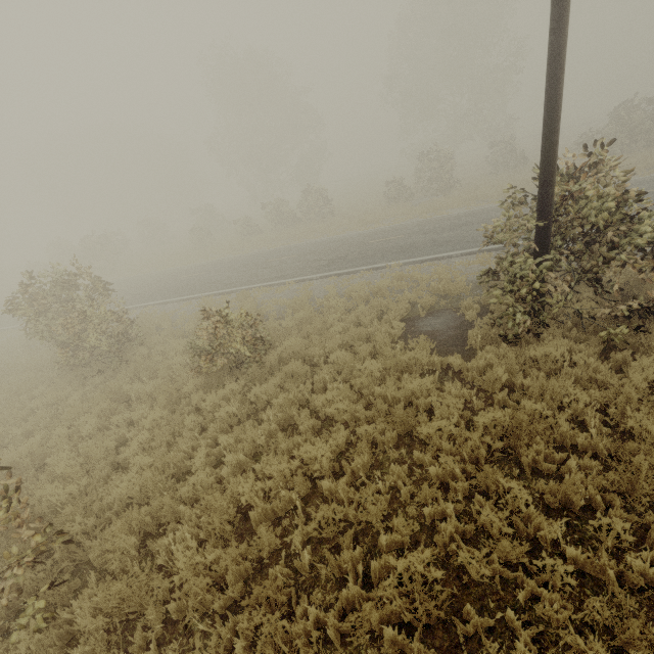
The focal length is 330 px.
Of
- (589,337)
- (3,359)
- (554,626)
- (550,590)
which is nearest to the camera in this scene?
(554,626)

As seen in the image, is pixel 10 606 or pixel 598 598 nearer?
pixel 598 598

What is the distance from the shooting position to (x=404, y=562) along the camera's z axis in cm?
392

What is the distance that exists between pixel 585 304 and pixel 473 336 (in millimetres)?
2416

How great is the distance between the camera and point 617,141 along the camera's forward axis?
21.9m

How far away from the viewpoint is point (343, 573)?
4.24 m

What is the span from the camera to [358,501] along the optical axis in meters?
5.08

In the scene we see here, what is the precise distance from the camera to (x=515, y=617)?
3.39 metres

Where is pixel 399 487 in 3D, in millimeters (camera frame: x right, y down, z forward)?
(1124, 2511, 5102)

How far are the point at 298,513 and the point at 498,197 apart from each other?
2194 cm

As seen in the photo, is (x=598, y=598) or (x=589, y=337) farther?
(x=589, y=337)

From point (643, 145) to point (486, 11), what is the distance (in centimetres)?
1855

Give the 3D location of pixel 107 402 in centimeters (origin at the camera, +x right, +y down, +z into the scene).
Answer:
(-568, 195, 848)

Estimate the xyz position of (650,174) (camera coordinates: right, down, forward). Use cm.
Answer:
(1703, -804, 1722)

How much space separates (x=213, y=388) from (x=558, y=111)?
9128mm

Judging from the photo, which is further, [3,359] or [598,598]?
[3,359]

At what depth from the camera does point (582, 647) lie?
3086 millimetres

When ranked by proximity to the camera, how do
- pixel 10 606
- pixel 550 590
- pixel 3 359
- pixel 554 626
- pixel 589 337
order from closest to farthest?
1. pixel 554 626
2. pixel 550 590
3. pixel 10 606
4. pixel 589 337
5. pixel 3 359

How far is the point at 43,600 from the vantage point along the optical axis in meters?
4.31

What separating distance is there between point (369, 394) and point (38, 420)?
9.14m
